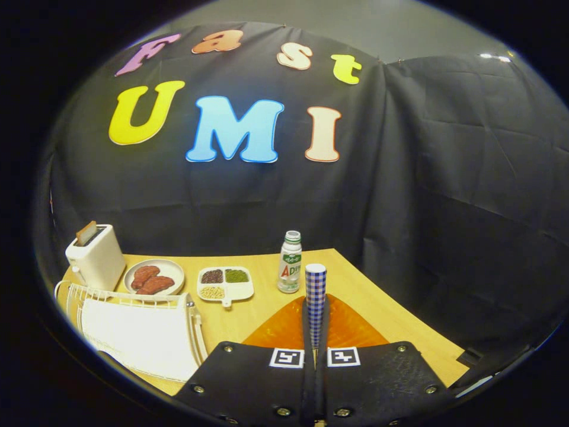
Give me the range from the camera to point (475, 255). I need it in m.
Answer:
0.44
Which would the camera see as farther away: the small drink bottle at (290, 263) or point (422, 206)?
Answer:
point (422, 206)
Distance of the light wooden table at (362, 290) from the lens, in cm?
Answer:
51
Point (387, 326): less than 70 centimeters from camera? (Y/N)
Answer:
Y.
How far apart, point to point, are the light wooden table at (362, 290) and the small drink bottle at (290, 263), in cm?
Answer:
26
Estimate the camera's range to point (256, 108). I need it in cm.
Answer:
66
